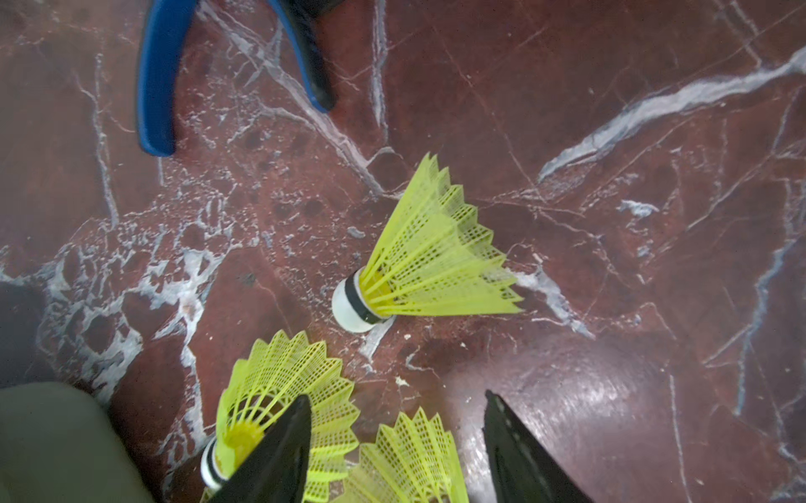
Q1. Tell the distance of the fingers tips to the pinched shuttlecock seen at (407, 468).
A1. Looks like 7.3 centimetres.

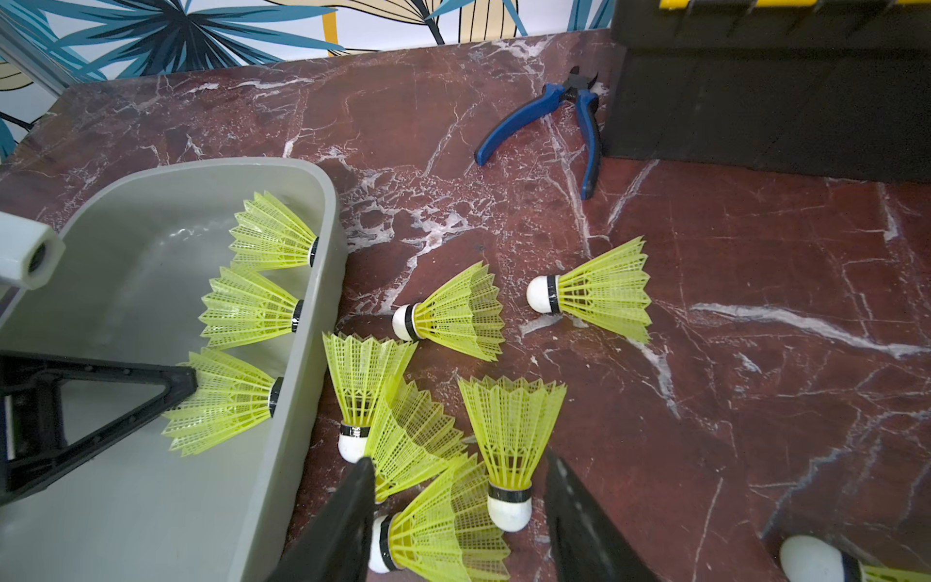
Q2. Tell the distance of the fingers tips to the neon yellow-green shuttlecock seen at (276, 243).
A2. Looks like 24.1 centimetres.

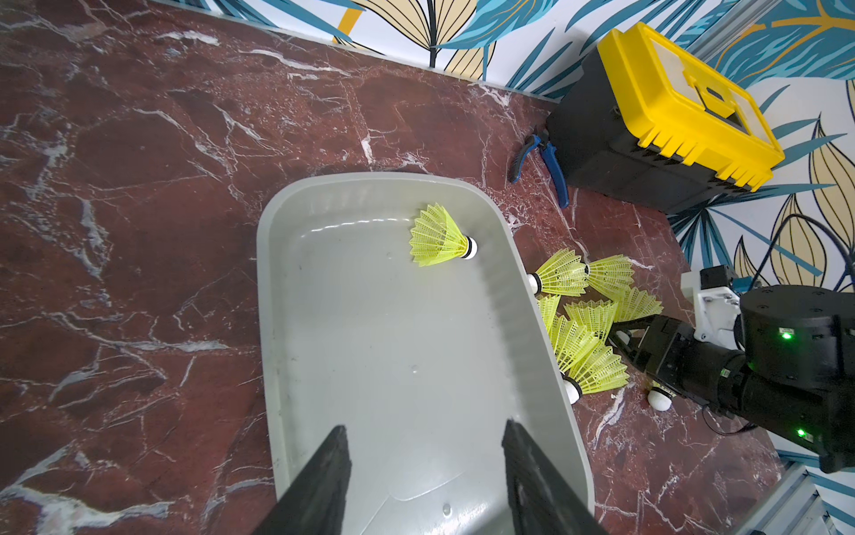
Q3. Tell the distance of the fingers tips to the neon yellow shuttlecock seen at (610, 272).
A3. Looks like 42.9 centimetres.

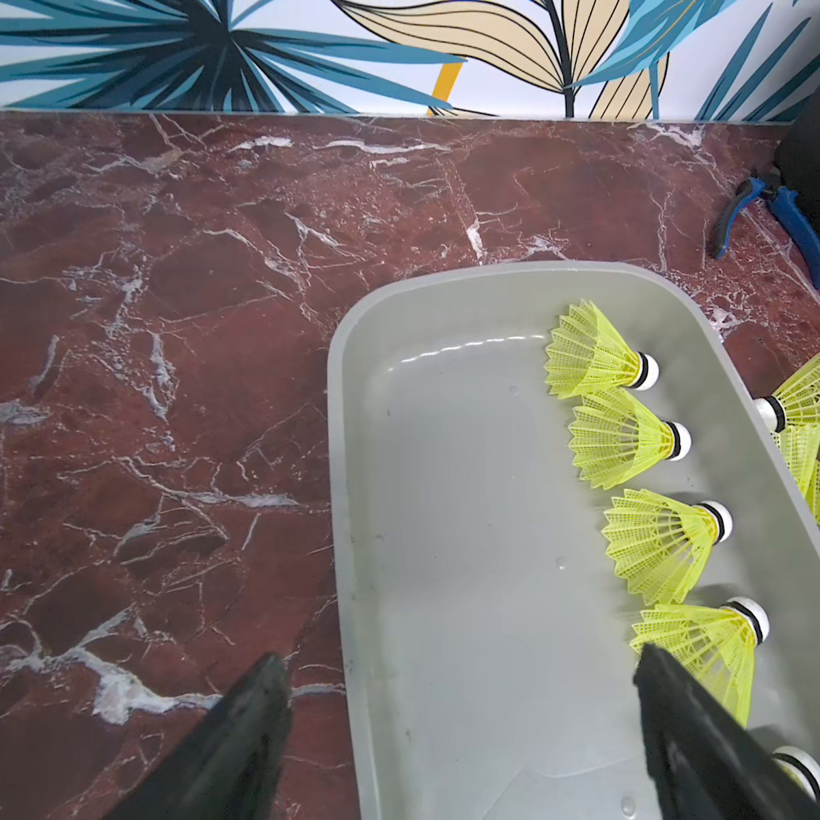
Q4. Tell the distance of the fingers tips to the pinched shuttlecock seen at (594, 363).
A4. Looks like 23.9 centimetres.

